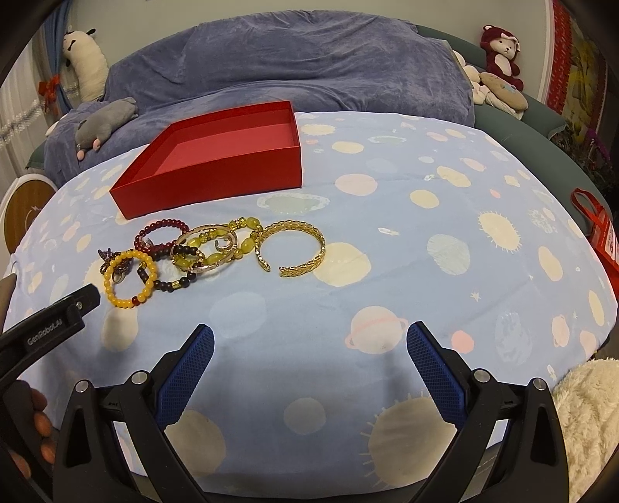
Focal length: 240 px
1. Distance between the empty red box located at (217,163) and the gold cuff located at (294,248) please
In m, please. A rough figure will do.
It's about 0.12 metres.
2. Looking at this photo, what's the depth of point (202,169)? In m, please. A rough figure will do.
Somewhere near 0.22 metres.
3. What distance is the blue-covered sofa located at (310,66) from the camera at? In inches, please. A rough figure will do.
It's 36 inches away.
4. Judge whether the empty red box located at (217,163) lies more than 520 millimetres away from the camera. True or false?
false
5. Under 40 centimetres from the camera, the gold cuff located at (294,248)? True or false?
true
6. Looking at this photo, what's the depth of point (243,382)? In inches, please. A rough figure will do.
About 5 inches from the camera.
